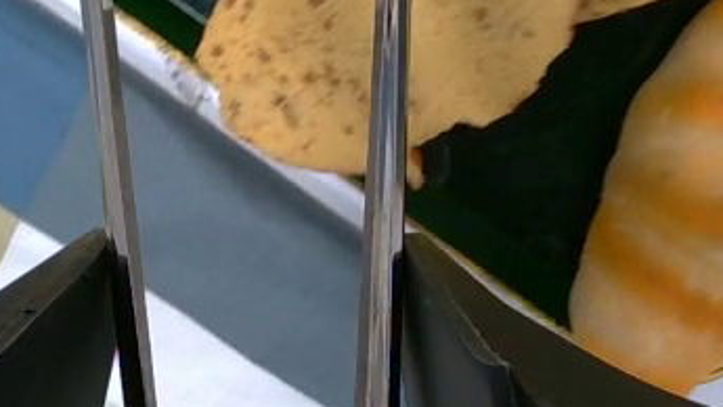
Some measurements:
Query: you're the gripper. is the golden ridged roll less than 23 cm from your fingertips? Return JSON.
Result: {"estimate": true}
